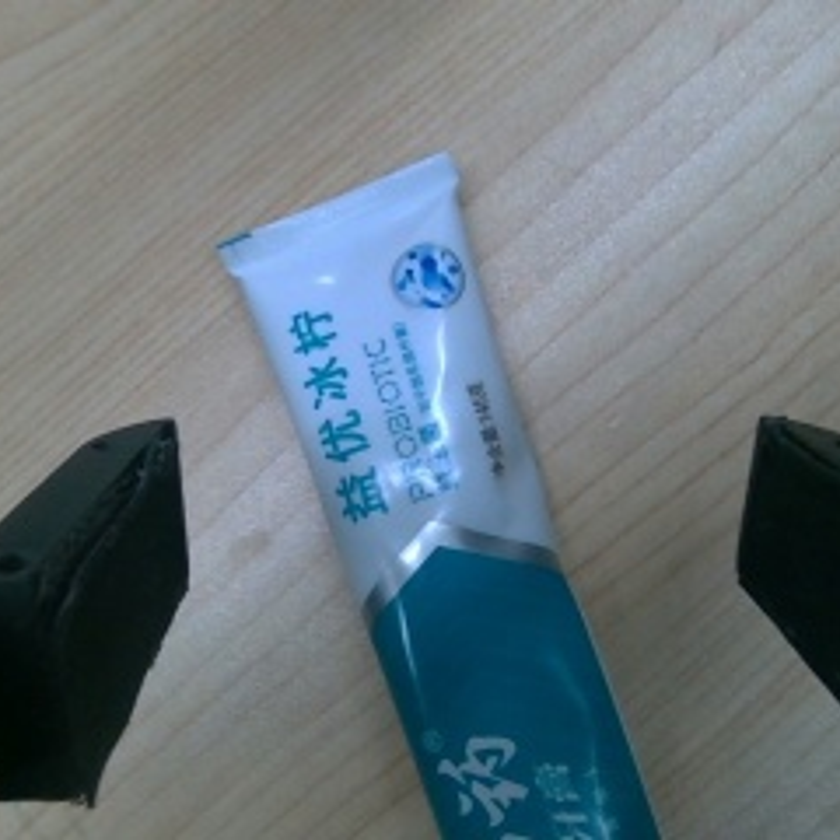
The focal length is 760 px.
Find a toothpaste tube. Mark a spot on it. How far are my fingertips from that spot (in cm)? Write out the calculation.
Where the fingertips would meet: at (450, 463), depth ≈ 11.2 cm
Toothpaste tube: at (358, 278), depth ≈ 13.2 cm
Ahead = object depth - fingertip depth = 13.2 - 11.2 = 2.0 cm
Right of the fingertips ≈ -1.4 cm
Down from the fingertips ≈ -3.1 cm
Distance = √(ahead² + right² + down²) = √(2.0² + (-1.4)² + (-3.1)²) = 3.9 cm
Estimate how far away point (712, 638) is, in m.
0.132
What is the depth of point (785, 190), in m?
0.133
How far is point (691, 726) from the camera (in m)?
0.132
